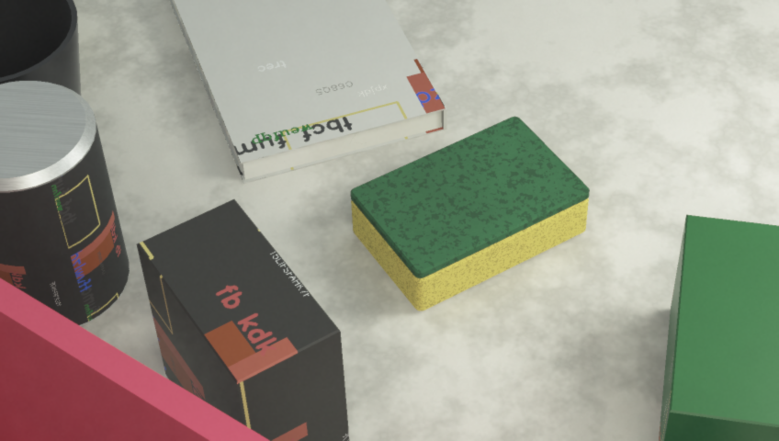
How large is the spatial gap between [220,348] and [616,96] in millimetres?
337

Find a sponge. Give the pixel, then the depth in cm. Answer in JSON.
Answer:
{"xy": [468, 211], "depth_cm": 76.7}

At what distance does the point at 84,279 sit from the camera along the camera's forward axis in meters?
0.739

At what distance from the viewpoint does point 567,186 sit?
77.7 centimetres

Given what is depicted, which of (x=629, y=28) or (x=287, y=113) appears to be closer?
(x=287, y=113)

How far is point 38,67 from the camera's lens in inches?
29.84

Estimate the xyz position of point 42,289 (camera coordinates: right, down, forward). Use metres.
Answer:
(-0.168, 0.034, 0.733)

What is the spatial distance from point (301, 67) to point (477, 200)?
157 mm

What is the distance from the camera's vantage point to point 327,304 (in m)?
0.770

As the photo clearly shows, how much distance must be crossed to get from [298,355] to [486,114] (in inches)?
10.92

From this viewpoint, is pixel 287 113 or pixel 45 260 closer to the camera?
pixel 45 260

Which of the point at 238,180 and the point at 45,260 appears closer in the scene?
the point at 45,260

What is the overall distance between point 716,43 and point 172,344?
1.285ft

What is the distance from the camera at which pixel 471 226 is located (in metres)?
0.760

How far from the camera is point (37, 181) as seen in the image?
684 mm

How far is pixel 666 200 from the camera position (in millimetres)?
812

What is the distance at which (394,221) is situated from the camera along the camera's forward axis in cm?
76.3

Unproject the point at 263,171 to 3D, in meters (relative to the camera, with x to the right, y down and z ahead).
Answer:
(-0.069, -0.027, 0.831)
